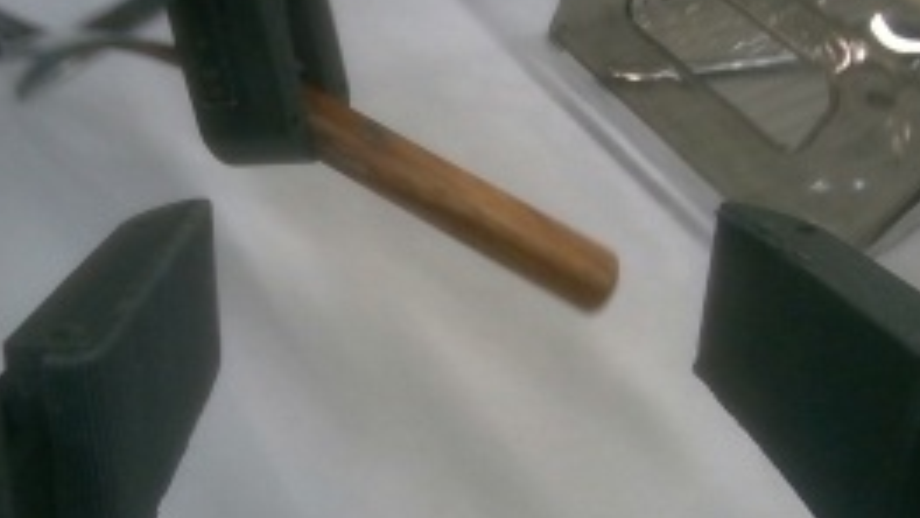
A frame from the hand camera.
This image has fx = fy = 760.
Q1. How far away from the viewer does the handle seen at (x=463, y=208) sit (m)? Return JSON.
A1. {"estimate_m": 0.163}

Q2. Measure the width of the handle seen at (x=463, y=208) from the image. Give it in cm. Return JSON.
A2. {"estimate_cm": 1.3}

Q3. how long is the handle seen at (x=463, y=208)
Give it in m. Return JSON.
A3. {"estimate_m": 0.075}

